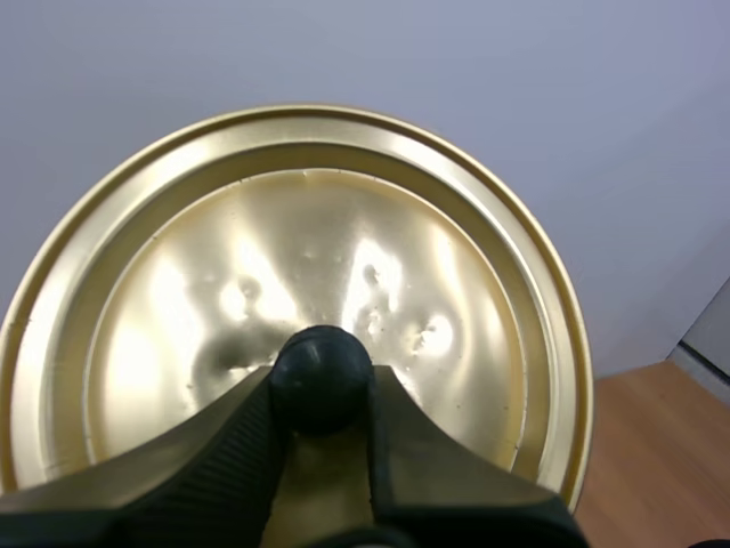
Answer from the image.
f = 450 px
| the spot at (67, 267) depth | 12.2 centimetres |
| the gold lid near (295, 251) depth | 14.1 centimetres |
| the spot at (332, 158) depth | 14.4 centimetres |
